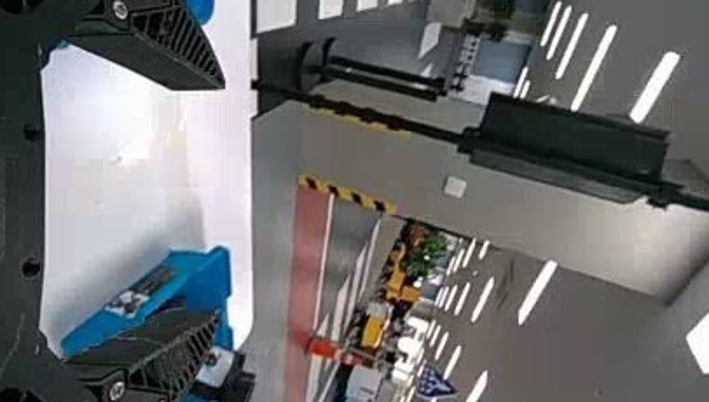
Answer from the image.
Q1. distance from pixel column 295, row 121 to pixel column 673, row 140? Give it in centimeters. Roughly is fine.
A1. Roughly 293 cm in a straight line.

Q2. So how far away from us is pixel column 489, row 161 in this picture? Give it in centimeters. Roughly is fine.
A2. It's roughly 171 cm from the lens.

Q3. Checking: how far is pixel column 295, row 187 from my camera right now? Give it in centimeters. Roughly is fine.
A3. Depth: 296 cm.

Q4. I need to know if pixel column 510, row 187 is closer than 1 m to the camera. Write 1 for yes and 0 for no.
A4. 0

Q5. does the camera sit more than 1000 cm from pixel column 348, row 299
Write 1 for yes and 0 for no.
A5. 0

